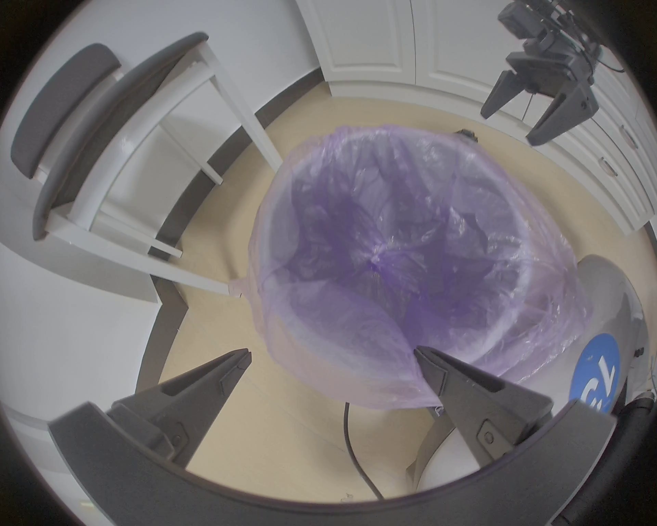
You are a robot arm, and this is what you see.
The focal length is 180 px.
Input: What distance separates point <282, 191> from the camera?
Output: 15.7 centimeters
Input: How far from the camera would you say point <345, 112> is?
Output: 57.3 centimeters
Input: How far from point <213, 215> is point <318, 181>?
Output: 56.5 centimeters
